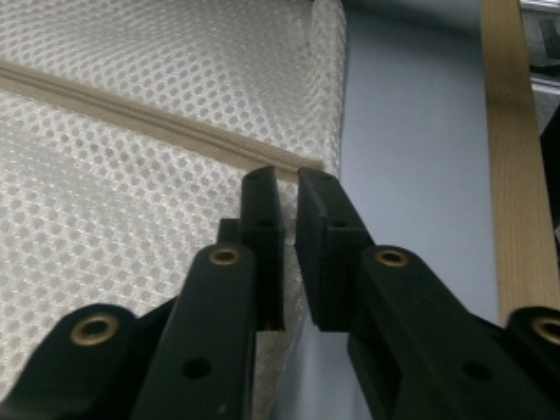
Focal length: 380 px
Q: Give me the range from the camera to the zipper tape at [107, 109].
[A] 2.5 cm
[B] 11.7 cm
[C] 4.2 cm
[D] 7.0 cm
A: [B] 11.7 cm
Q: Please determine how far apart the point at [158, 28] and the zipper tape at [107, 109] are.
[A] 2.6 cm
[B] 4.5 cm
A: [B] 4.5 cm
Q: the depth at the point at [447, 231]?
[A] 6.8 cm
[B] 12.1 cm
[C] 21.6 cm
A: [B] 12.1 cm
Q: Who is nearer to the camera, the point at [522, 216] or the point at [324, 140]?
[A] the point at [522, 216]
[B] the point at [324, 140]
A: [B] the point at [324, 140]
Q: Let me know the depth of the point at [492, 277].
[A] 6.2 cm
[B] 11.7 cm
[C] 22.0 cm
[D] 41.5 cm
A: [B] 11.7 cm
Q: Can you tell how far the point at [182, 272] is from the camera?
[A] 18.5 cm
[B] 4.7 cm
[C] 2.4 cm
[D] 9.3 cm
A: [D] 9.3 cm
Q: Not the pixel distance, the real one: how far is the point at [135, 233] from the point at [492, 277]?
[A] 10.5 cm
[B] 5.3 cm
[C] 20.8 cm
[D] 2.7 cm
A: [A] 10.5 cm
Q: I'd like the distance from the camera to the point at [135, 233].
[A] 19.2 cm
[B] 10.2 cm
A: [B] 10.2 cm
